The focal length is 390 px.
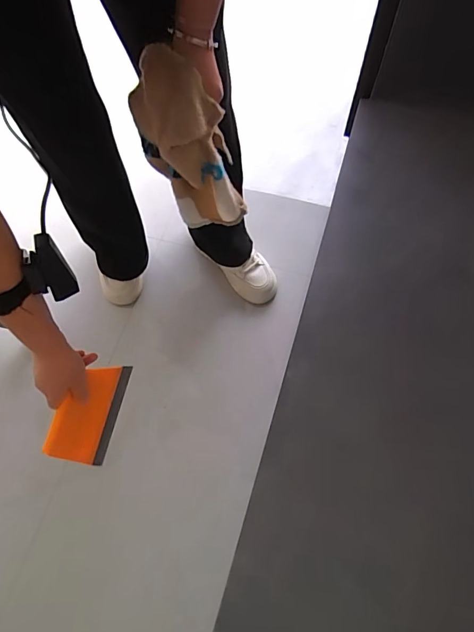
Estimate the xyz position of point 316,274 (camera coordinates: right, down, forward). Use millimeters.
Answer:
(134, -70, 667)

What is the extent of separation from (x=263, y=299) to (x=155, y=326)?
0.29 metres

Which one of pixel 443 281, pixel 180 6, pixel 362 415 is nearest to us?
pixel 180 6

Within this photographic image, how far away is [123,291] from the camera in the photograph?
0.95 metres

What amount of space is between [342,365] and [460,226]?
0.34 meters

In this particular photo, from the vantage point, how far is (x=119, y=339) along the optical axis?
3.109ft

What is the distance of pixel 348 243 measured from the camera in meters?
0.69

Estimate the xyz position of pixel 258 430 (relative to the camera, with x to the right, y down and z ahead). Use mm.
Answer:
(52, 279, 921)

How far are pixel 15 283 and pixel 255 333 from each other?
27.08 inches

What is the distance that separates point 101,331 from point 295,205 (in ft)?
2.10

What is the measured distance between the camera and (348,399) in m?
0.59

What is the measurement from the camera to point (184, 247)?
1.05 metres

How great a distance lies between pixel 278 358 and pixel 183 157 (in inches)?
23.55

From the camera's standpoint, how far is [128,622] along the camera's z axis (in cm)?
77.5

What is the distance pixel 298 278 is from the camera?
1081mm

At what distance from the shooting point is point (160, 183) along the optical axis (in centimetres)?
103.4

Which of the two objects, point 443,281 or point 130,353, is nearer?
point 443,281

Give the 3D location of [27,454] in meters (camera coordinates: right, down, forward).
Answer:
(-0.679, 0.449, 1.207)

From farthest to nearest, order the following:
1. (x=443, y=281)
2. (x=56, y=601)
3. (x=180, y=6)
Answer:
1. (x=56, y=601)
2. (x=443, y=281)
3. (x=180, y=6)

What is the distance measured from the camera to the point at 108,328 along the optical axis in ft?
3.08

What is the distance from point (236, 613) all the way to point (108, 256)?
0.77 meters

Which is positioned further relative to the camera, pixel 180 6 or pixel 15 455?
pixel 15 455

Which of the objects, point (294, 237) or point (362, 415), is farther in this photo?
point (294, 237)
